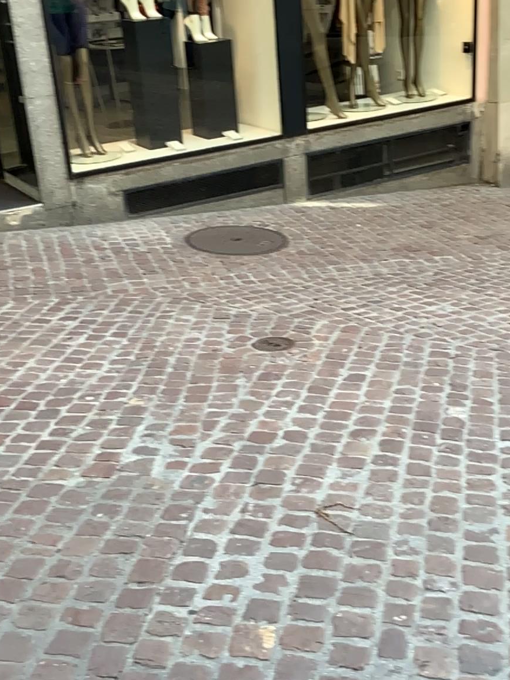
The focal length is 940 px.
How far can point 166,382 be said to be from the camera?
374 cm

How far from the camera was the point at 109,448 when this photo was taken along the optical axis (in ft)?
10.4

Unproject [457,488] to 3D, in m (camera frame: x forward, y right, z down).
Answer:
(2.86, 0.62, 0.45)

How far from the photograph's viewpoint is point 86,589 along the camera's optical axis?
2.40 m

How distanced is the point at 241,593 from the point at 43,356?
1999mm

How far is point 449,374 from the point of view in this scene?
381 centimetres

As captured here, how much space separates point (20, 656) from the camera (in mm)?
2182

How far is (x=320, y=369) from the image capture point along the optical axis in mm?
3877

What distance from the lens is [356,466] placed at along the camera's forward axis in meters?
3.02

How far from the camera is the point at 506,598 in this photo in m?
2.32

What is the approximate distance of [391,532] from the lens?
2.62 metres

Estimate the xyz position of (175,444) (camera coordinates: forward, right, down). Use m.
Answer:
(3.19, -0.27, 0.36)

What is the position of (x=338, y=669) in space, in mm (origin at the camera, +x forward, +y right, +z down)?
(2098, 187, 736)
